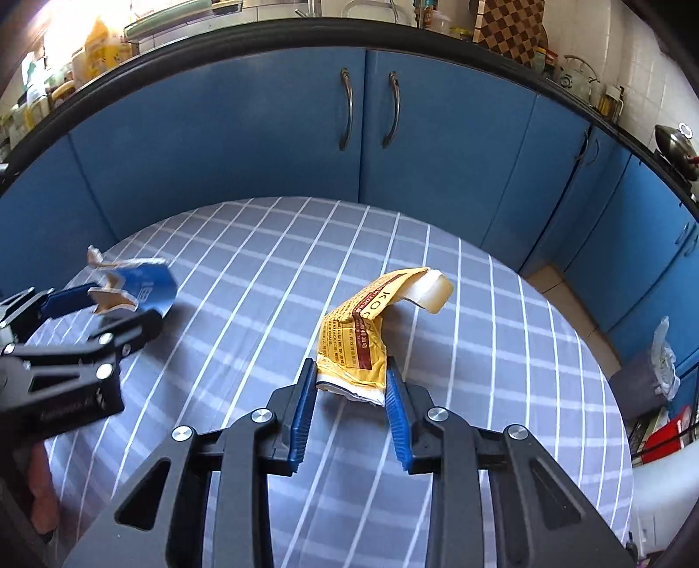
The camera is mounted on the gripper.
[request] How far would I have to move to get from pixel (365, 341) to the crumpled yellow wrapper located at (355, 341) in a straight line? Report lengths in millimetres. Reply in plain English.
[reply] Around 4 mm.
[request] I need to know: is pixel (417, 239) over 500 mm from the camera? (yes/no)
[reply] No
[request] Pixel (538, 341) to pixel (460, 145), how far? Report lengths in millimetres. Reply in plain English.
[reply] Close to 376 mm.
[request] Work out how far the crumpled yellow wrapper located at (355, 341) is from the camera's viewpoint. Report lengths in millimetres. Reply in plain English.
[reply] Approximately 116 mm.
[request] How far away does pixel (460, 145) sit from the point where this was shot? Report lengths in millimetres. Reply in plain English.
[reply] Pixel (460, 145) sits about 380 mm away.
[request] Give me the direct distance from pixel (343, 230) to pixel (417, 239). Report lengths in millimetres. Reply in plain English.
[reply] Around 59 mm.
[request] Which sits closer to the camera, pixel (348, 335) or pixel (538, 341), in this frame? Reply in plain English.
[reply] Pixel (348, 335) is in front.
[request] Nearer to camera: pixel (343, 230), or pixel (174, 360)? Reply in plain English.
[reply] The nearer one is pixel (174, 360).
